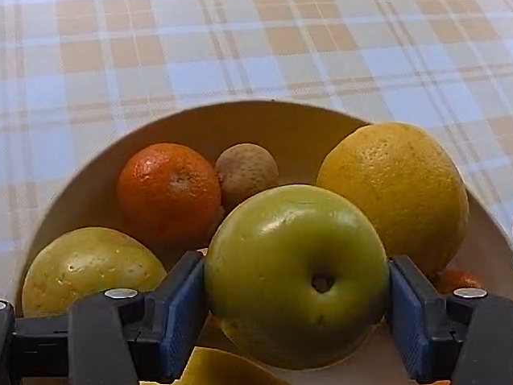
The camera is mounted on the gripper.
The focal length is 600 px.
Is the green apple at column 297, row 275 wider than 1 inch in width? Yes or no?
Yes.
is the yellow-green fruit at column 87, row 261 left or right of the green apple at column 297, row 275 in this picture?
Left.
